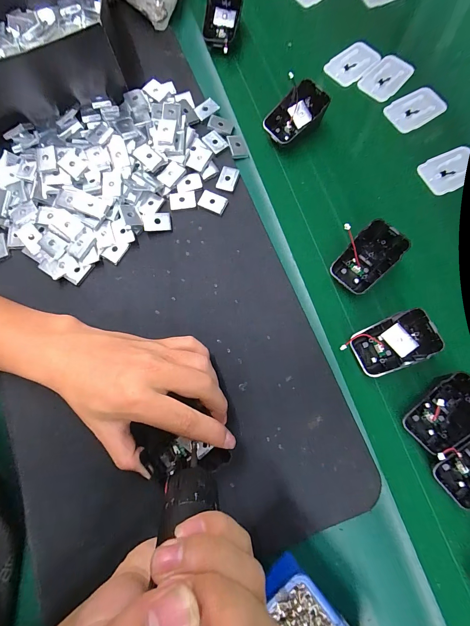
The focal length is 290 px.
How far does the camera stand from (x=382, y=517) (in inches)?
9.62

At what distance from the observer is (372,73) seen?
1.199 ft

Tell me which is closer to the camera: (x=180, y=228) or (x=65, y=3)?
(x=180, y=228)

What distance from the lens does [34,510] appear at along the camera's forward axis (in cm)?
25.3

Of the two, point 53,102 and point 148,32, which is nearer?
point 53,102

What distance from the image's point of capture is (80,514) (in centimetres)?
25.2

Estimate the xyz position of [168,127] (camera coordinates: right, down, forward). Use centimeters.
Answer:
(-7.1, -19.9, 31.0)

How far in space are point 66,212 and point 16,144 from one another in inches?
4.88

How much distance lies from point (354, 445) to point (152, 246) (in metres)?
0.278

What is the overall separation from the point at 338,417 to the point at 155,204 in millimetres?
286

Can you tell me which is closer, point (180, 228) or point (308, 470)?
point (308, 470)

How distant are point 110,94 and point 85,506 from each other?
43.0cm

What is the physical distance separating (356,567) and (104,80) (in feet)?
1.765

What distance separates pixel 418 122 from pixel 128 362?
0.423 meters

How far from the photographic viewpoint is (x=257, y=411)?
267 mm

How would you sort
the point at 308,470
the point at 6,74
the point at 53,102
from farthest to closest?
1. the point at 53,102
2. the point at 6,74
3. the point at 308,470

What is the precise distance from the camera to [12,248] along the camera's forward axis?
31.2 centimetres

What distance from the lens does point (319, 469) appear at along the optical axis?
0.829 feet

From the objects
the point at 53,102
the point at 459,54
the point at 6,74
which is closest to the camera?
the point at 6,74

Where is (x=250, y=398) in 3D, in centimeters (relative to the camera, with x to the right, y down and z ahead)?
(1.5, 8.0, 27.0)

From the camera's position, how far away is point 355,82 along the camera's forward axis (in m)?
0.365

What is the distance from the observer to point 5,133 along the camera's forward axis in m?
0.319

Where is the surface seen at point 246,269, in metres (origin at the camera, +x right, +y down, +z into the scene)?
(0.012, -0.046, 0.301)
